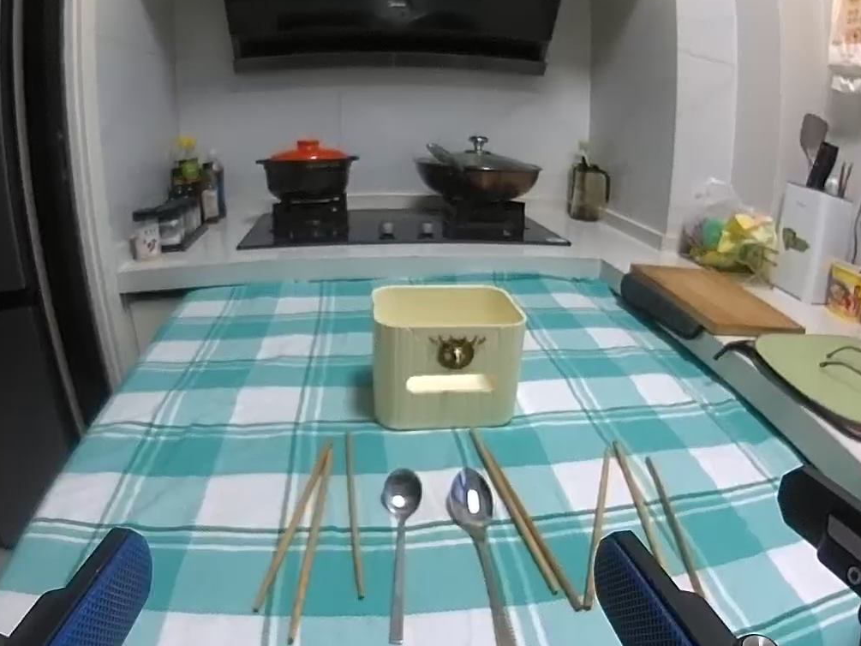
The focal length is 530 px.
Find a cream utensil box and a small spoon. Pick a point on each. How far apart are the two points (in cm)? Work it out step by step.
Cream utensil box: pixel (448, 344), depth ≈ 53.5 cm
Small spoon: pixel (400, 495), depth ≈ 46.6 cm
Gap in the image plane ≈ 14.9 cm
Depth gap = 53.5 - 46.6 = 6.9 cm
Distance = sqrt(gap in the image plane^2 + depth gap^2) = sqrt(14.9^2 + 6.9^2) = 16.4 cm
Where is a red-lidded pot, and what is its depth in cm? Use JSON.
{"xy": [310, 170], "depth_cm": 116.4}
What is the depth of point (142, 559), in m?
0.108
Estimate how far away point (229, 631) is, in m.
0.345
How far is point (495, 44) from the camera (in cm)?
122.4
